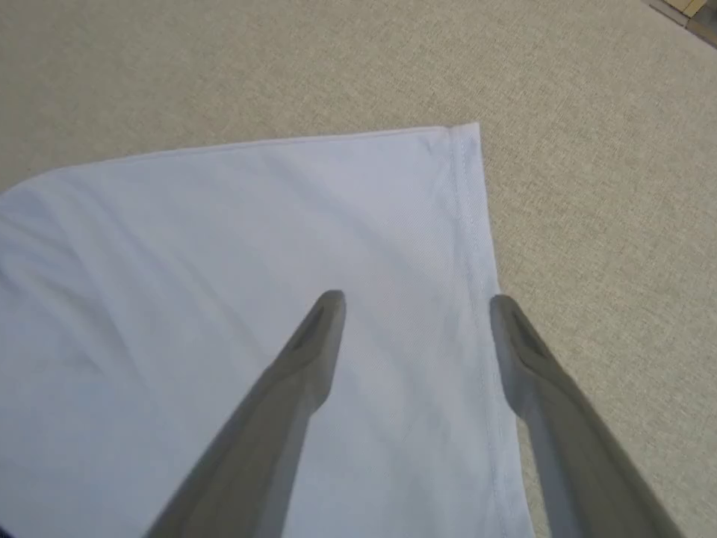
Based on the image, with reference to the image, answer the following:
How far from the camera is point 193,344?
0.22m

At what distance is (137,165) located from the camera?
0.741ft

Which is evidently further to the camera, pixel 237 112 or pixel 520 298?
pixel 237 112

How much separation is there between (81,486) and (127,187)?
176 millimetres

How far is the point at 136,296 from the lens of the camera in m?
0.22

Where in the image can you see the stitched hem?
(476,225)

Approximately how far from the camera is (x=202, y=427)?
214 millimetres

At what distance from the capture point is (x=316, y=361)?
89 mm

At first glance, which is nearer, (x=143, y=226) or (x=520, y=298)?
(x=520, y=298)

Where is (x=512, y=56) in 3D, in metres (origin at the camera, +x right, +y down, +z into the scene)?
(0.096, -0.133, 0.218)

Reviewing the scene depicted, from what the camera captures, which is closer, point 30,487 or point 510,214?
point 510,214

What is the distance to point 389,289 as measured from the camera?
0.675 ft

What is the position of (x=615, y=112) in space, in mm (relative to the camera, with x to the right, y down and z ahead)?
(160, -98, 210)

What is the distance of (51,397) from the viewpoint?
0.23 metres

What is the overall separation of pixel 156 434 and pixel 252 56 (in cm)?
22.6

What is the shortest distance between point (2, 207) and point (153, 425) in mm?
159

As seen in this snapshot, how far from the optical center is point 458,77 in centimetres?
21.8

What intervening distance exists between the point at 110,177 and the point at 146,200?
1.02 inches
